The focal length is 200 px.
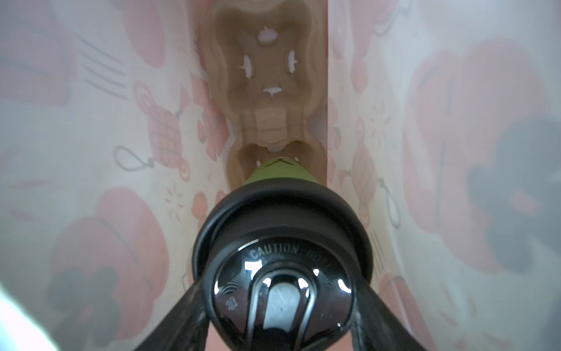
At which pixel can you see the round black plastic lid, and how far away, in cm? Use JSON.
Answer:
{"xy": [282, 288], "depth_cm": 7.6}

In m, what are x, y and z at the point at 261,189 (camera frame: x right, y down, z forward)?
(-0.008, 0.006, 0.085)

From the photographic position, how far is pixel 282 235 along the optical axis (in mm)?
74

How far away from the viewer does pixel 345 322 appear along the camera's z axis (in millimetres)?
81

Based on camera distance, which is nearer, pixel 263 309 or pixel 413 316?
pixel 263 309

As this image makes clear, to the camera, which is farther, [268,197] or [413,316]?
[413,316]

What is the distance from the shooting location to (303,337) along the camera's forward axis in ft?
0.26

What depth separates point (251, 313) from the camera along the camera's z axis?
0.08 metres

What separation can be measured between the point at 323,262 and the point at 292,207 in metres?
0.02

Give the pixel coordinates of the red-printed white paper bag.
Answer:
(91,152)

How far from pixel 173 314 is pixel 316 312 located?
5.3 cm

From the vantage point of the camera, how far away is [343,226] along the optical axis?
8.8 centimetres

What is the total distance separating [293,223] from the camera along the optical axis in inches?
2.96

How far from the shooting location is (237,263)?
0.249 ft

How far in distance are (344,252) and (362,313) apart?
0.02 m

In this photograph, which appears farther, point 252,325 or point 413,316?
point 413,316

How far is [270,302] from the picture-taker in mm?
77

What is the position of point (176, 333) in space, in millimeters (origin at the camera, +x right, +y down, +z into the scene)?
(-33, 48, 63)
